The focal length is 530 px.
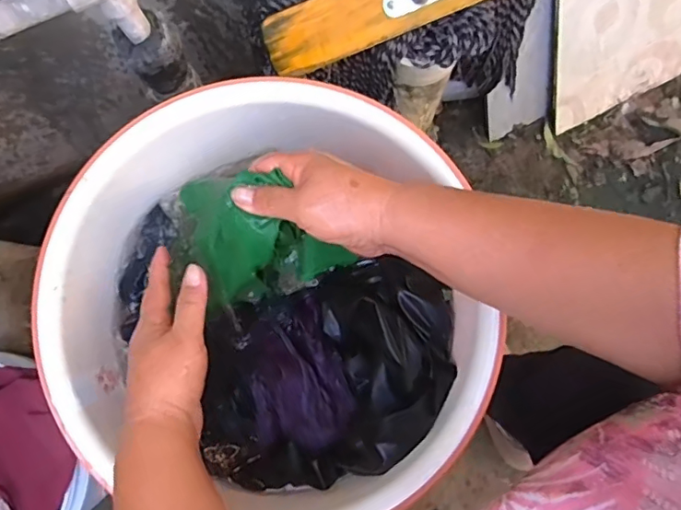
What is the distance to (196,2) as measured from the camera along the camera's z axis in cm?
67.6

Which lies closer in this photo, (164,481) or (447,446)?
(164,481)

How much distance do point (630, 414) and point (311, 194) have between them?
227mm

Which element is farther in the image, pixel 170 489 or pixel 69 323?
pixel 69 323

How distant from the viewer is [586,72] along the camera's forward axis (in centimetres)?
86.7

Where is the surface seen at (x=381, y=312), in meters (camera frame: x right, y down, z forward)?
(0.033, 0.046, 0.424)

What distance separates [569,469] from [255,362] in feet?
0.803

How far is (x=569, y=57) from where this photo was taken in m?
0.838

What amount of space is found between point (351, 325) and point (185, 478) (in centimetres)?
17.1

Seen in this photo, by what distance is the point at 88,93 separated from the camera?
72.0 cm

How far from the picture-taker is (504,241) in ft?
1.045

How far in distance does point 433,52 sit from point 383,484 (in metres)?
0.473

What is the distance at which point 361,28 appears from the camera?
60.3 centimetres

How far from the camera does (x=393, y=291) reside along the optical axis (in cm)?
45.9

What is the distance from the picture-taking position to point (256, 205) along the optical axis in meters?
0.367

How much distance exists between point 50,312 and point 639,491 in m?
0.413

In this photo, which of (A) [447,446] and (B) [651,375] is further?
(A) [447,446]

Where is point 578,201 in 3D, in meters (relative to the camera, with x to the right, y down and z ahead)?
(0.413, -0.094, 0.933)

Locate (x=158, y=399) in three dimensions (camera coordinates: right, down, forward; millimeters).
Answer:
(-120, 95, 351)

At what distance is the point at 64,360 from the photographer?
42.4 cm

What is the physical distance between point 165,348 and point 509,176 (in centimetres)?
72.5
